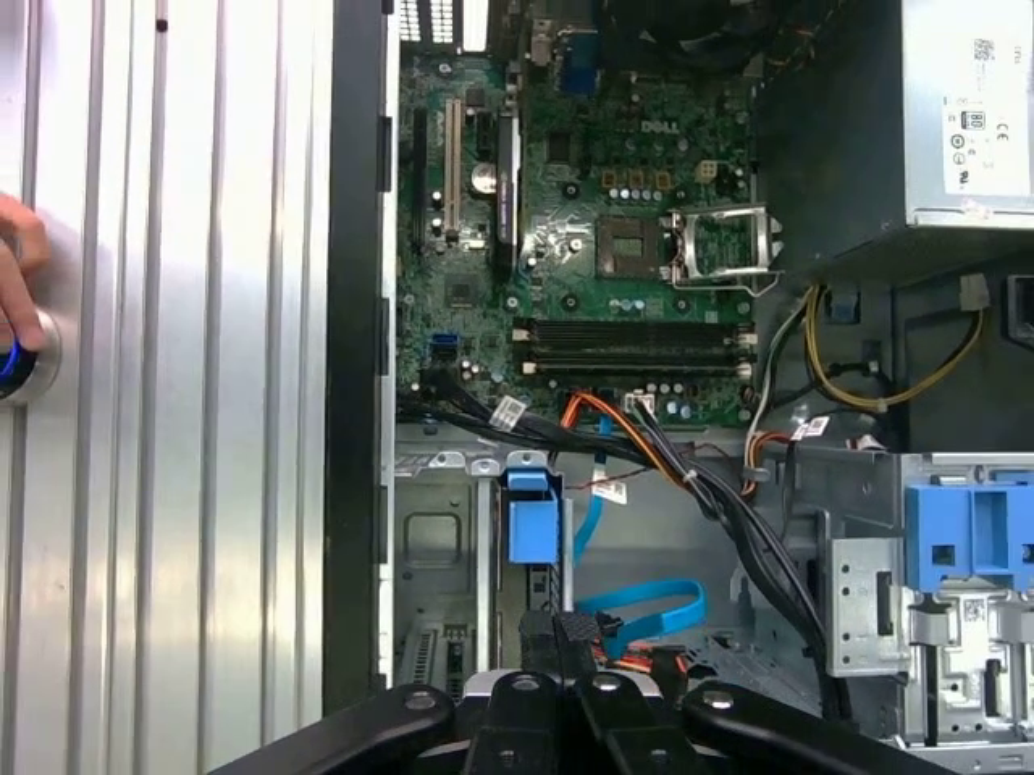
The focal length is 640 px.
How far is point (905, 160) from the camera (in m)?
0.294
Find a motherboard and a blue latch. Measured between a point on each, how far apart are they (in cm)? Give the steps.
Motherboard: pixel (579, 234), depth ≈ 42.4 cm
Blue latch: pixel (533, 499), depth ≈ 27.9 cm
Gap in the image plane ≈ 15.5 cm
Depth gap = 42.4 − 27.9 = 14.5 cm
Straight-line distance = √(gap in the image plane² + depth gap²) = √(15.5² + 14.5²) = 21.2 cm
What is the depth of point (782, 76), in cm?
40.5
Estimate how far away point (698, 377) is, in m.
0.422
